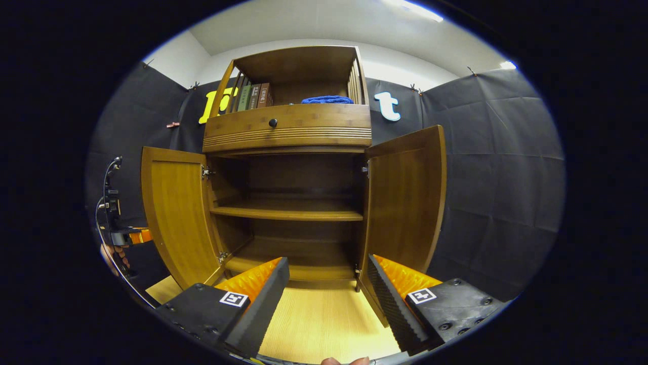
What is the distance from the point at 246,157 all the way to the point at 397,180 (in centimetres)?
68.5

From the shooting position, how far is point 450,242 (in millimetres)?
783

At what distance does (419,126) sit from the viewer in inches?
43.66

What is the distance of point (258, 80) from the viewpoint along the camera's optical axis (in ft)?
2.242

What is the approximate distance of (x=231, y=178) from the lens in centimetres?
63.5

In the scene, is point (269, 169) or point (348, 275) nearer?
point (348, 275)

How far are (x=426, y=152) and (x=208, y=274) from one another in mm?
731

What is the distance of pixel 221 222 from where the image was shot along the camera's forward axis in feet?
1.790

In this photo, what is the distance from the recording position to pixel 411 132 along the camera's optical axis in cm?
109.9

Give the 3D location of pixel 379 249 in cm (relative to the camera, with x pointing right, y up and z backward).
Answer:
(14.1, -18.3, -37.3)

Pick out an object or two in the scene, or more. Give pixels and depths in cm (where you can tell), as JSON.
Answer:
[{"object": "shelves", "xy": [285, 213], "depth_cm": 52.5}, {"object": "table", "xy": [319, 324]}]

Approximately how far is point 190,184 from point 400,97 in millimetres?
1541

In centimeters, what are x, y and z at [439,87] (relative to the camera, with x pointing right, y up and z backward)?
(93.9, 92.5, -83.9)

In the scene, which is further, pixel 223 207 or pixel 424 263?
pixel 223 207

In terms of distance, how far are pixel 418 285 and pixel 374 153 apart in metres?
0.382

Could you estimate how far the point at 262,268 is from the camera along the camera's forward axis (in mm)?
118

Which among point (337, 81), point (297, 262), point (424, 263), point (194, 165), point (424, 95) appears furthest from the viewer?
point (424, 95)

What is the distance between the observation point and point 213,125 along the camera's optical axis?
42.3 cm
